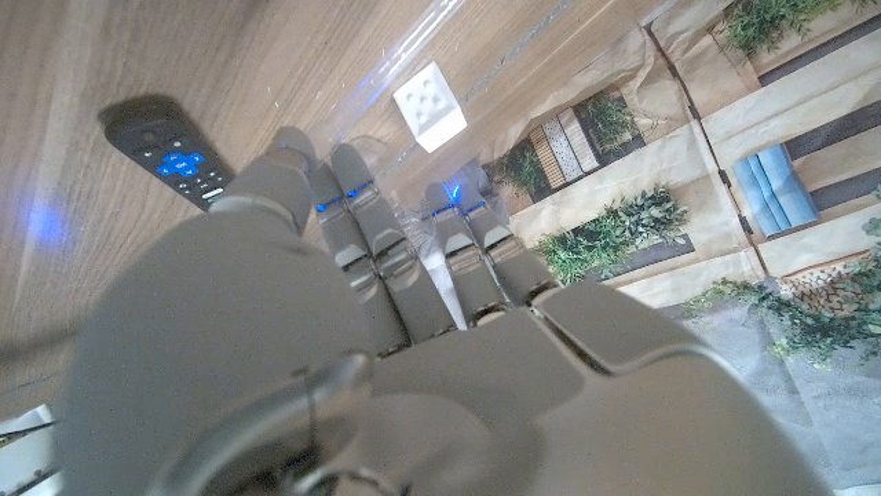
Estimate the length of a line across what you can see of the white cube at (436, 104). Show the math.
Real size ≈ 5.2 cm
Opposite edges: (406, 121), (453, 95)
Size in pixels = √((453 − 406)² + (121 − 95)²) = 54 px
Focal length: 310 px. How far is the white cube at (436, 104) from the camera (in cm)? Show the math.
Depth = focal length × real size / size in pixels = 310 × 5.2 / 54 = 29.9 cm
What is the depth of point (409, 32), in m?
0.257
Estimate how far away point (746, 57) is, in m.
0.460
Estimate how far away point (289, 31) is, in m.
0.199
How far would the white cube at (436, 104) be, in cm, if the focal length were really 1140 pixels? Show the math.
Depth = focal length × real size / size in pixels = 1140 × 5.2 / 54 = 109.8 cm
